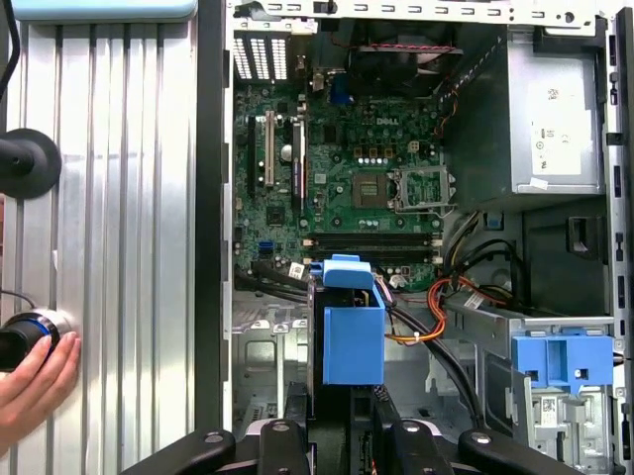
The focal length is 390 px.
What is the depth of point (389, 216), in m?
0.462
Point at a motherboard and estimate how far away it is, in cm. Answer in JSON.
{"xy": [340, 175], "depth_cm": 46.1}
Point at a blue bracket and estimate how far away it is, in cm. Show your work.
Position in the image: (571, 360)
Edges: (561, 334), (566, 389)
Size in pixels = √((566 − 561)² + (389 − 334)²) = 55 px
Real size ≈ 4.3 cm
Distance = focal length × real size / size in pixels = 390 × 4.3 / 55 = 30.5 cm
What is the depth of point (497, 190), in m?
0.351
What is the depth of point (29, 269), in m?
0.452
